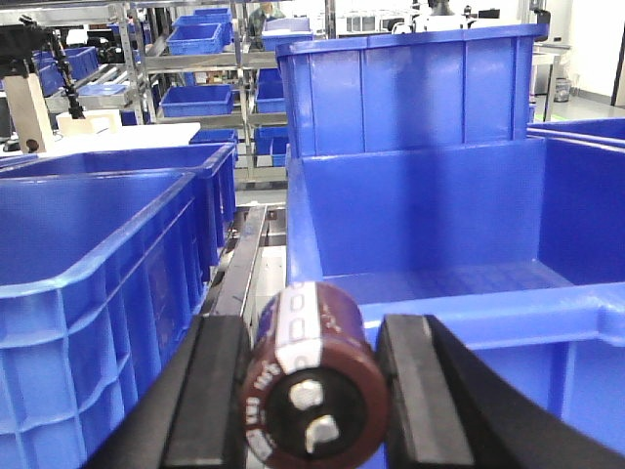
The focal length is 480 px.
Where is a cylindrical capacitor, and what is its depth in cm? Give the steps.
Pixel: (315, 391)
Edges: (247, 375), (382, 375)
Size in the image = 382 - 247 = 135 px
True size: about 2.6 cm
Distance from the camera = focal length * true size / size in the image = 480 * 2.6 / 135 = 9.2 cm
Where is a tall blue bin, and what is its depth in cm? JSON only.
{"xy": [406, 92], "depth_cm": 62.5}
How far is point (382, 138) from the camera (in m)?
0.641
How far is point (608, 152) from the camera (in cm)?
50.2
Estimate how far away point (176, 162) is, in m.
0.980
